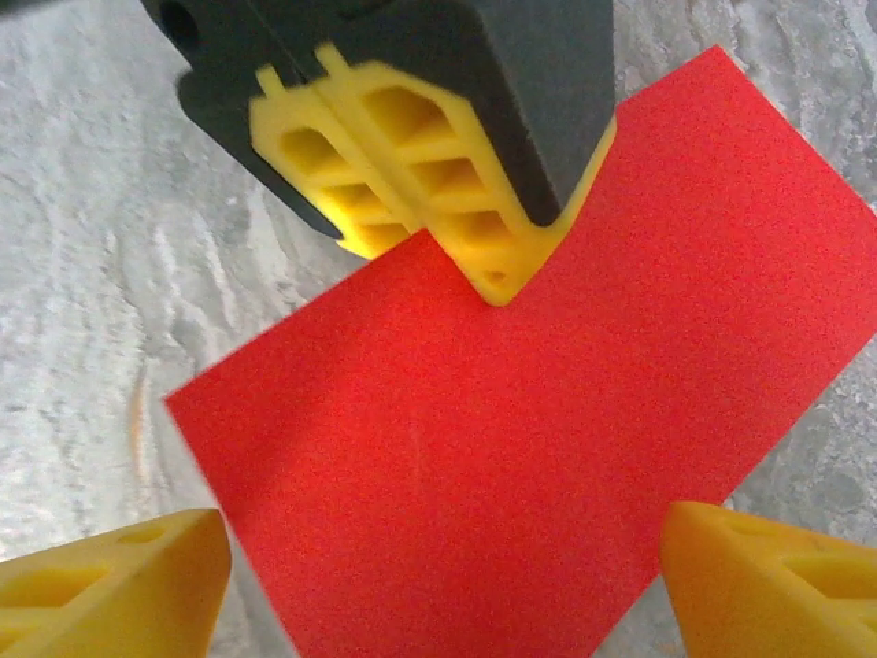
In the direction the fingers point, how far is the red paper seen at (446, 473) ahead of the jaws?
1.8 cm
